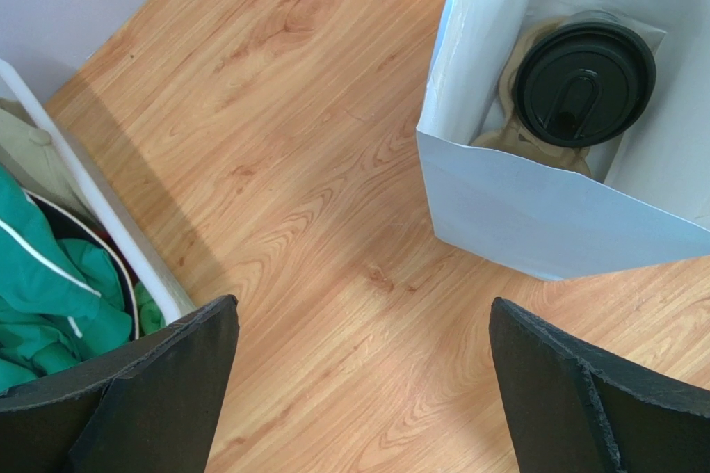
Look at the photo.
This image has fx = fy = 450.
Q1. Determine how far the end effector tips are from the lid at x=585, y=74. Use centimeters. Leave out the unit.
A1. 25.3

